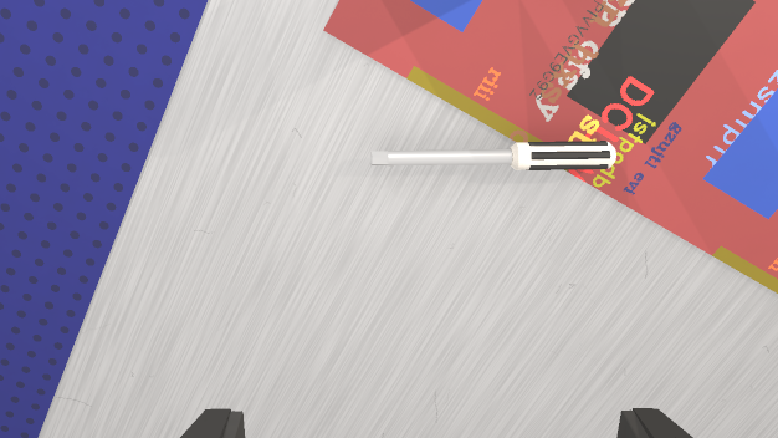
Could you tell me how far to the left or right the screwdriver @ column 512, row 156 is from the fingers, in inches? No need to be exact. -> Right: 3 in
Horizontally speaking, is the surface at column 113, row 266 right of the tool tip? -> Nope
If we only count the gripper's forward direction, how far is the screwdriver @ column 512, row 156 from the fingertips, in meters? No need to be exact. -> 0.23 m
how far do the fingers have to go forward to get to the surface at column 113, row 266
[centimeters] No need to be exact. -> 25 cm
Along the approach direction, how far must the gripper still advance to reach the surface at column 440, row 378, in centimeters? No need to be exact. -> 25 cm
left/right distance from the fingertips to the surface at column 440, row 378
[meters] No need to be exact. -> Right: 0.04 m
